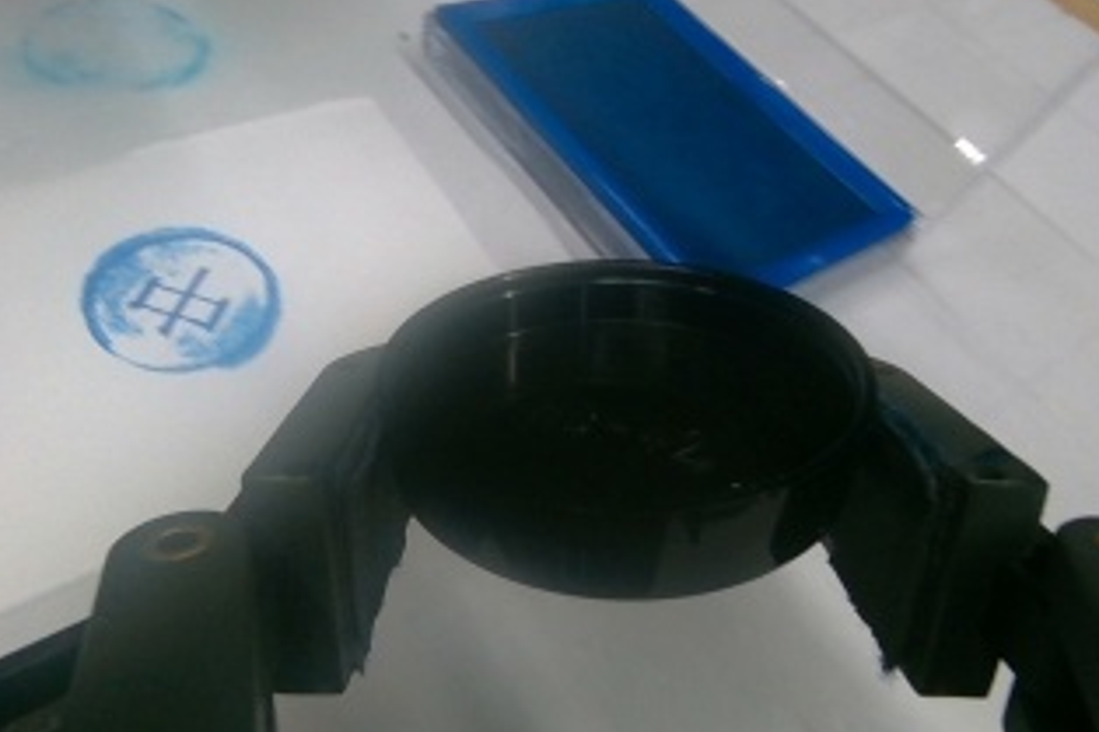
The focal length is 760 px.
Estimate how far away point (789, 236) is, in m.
0.203
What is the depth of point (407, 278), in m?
0.188
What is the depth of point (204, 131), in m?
0.204
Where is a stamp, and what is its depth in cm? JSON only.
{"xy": [183, 302], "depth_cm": 17.2}
